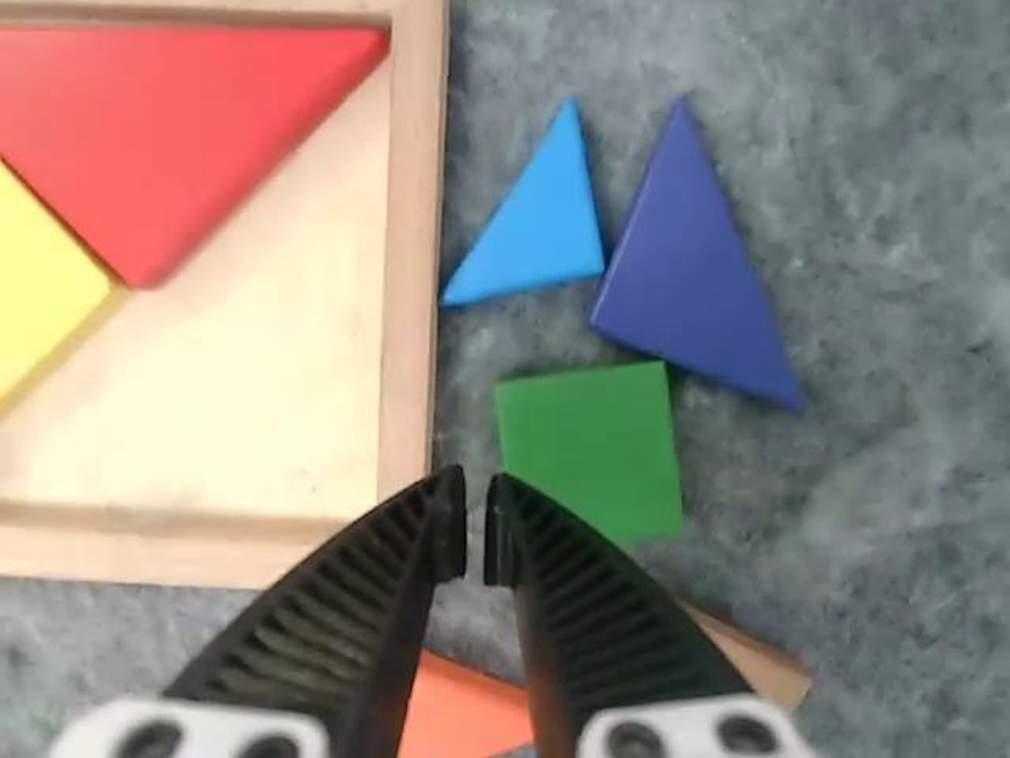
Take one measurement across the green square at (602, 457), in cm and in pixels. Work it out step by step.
Physical size: about 3.4 cm
Opposite edges: (501, 470), (673, 449)
Apparent size = sqrt((673 - 501)^2 + (470 - 449)^2) = 173 px
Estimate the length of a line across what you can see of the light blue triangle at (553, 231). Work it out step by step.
Physical size: about 2.3 cm
Opposite edges: (504, 199), (603, 264)
Apparent size = sqrt((603 - 504)^2 + (264 - 199)^2) = 118 px
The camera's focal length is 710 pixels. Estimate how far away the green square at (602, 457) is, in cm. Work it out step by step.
Distance from the camera = focal length * physical size / apparent size = 710 * 3.4 / 173 = 14.0 cm
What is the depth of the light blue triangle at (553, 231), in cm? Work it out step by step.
Distance from the camera = focal length * physical size / apparent size = 710 * 2.3 / 118 = 13.8 cm
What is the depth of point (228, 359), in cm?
14.6
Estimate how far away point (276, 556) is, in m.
0.14
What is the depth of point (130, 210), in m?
0.14
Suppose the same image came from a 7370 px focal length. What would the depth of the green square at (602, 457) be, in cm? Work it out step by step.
Distance from the camera = focal length * physical size / apparent size = 7370 * 3.4 / 173 = 144.8 cm
